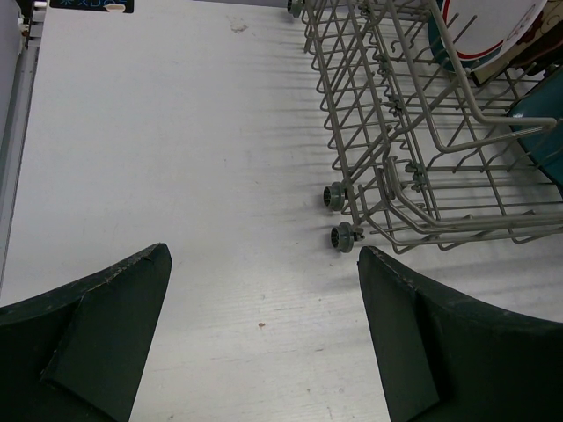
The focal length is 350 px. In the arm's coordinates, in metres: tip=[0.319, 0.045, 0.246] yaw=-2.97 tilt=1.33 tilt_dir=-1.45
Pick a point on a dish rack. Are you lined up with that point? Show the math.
Dish rack: pixel (435, 167)
Where the gripper would land if it went straight down: (227, 325)
Offset right in the picture: about 0.268 m
Offset up in the picture: about 0.212 m
Picture right, in the arm's axes = (cos(yaw), sin(yaw)) = (cos(-2.97), sin(-2.97)) = (-0.985, -0.171)
Picture up, in the arm's axes = (-sin(yaw), cos(yaw)) = (0.171, -0.985)
Move = offset right * picture right + offset up * picture up = 0.268 * (-0.985, -0.171) + 0.212 * (0.171, -0.985) = (-0.228, -0.255) m
Target = tip + move = (0.319, 0.045) + (-0.228, -0.255) = (0.091, -0.210) m
Distance to move = sqrt((-0.228)^2 + (-0.255)^2) = 0.342 m
Lined up (within 0.02 m)? 0.342 >= 0.02, so no
